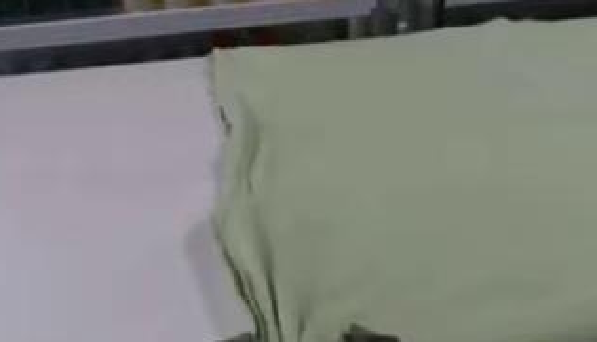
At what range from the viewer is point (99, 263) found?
283 millimetres

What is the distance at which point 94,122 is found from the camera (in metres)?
0.410

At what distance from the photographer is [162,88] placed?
1.515ft

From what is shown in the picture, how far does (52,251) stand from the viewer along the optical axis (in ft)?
0.948

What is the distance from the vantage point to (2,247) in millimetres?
291

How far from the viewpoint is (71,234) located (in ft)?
0.990

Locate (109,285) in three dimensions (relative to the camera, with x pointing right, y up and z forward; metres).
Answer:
(-0.084, -0.051, 0.269)

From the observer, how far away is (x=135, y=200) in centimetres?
32.9

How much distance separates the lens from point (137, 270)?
27.8cm

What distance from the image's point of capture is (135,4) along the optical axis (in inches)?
38.14
